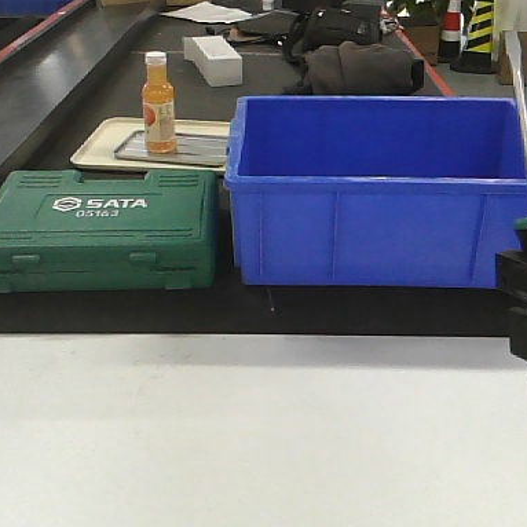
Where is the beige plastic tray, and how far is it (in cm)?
(97, 143), 141.2 cm
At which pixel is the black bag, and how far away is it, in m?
(358, 19), 2.148 m
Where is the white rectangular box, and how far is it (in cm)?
(220, 65), 178.9 cm
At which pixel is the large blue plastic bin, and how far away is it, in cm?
(336, 191), 86.9 cm
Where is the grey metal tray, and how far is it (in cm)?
(200, 149), 139.4 cm
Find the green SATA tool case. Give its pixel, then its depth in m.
(48, 230), 0.960 m
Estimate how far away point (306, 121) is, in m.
1.18
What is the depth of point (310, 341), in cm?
91.5
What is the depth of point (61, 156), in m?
1.37
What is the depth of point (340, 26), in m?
2.02
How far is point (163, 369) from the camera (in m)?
0.87
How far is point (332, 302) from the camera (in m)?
0.94
